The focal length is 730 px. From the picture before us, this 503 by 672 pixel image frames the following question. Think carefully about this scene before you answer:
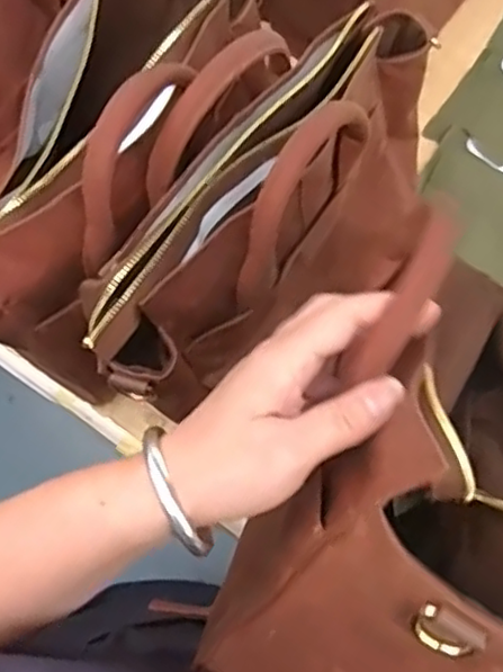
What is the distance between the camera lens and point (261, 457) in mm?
280

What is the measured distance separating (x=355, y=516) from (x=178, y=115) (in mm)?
218

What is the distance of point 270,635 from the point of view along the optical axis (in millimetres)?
340

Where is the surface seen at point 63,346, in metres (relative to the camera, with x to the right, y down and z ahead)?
(-0.116, 0.007, 0.460)

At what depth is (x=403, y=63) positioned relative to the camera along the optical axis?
18.70 inches

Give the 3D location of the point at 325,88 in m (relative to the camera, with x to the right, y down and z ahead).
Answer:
(0.045, -0.145, 0.431)

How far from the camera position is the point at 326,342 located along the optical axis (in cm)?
30.9

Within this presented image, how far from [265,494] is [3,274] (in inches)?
8.32

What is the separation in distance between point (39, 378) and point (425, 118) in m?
0.400

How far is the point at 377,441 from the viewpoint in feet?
0.980

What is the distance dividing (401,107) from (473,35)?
204 mm

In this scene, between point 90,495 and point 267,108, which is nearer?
point 90,495

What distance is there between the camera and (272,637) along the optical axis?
1.115ft

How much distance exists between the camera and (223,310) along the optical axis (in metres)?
0.447

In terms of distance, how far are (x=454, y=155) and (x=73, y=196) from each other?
0.359m

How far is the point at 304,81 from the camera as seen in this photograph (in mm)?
423

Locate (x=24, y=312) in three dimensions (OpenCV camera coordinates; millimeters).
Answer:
(-131, -13, 430)

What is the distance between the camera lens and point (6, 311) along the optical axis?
1.386ft

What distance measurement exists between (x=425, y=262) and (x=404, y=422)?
71 mm
